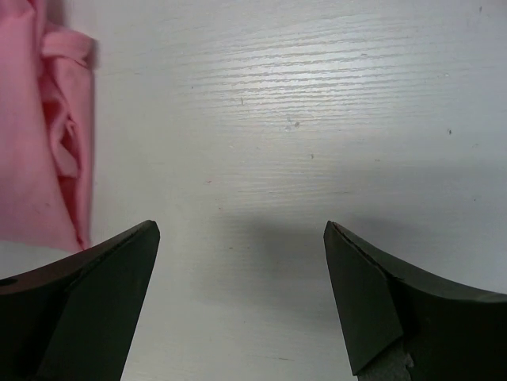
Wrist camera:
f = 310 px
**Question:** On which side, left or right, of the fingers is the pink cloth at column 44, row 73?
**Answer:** left

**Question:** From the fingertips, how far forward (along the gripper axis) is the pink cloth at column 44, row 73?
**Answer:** roughly 13.7 cm

